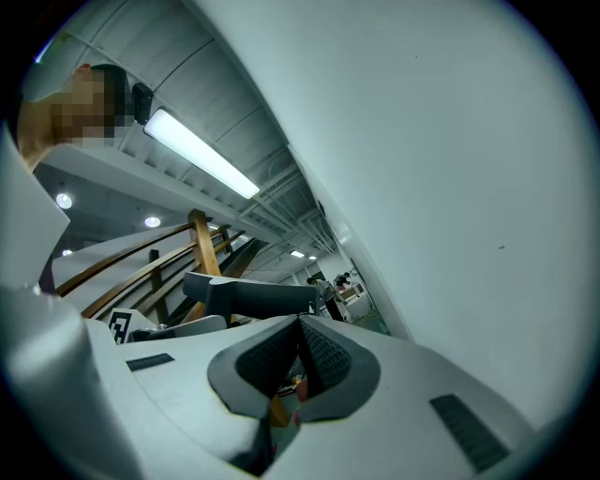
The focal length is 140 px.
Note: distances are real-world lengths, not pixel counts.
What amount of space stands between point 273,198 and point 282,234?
1496 mm

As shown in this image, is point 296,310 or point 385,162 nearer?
point 296,310

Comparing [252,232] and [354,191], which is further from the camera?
[252,232]

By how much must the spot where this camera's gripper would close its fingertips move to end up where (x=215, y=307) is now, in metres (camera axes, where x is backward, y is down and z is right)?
(-0.043, 0.026, -0.096)

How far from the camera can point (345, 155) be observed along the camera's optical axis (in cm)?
35.1

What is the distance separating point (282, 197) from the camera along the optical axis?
2.149 meters

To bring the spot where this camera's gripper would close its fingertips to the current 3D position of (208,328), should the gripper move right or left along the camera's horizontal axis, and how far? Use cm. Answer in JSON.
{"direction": "left", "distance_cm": 9.2}

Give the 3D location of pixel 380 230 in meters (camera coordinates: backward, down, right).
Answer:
(-0.432, -0.040, 0.265)

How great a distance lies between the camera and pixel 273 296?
0.154m

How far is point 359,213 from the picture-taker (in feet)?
1.785

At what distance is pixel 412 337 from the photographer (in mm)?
585

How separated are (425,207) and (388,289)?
66.0 cm

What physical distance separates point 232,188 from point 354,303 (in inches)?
149.11

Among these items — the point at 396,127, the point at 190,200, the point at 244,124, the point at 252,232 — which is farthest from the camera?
the point at 252,232

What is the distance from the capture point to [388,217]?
33.3 cm

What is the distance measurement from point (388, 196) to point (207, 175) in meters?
1.814

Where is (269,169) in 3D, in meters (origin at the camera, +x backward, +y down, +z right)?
(-1.699, -0.948, -0.394)

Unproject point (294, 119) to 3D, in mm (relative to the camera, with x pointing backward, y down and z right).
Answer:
(-526, -558, -23)

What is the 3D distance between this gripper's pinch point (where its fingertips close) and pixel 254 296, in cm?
7.2

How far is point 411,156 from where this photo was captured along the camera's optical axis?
15.3cm

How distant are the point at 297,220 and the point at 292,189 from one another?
73.4 cm

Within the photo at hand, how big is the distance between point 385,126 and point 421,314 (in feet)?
1.865

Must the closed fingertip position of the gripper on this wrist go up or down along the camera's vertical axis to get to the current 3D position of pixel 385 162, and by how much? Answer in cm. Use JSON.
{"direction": "up", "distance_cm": 20.0}

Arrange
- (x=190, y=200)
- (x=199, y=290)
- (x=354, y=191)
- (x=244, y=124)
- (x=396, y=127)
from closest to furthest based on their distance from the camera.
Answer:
(x=396, y=127), (x=199, y=290), (x=354, y=191), (x=244, y=124), (x=190, y=200)

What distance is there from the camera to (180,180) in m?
1.226

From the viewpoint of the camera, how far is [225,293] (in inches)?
6.42
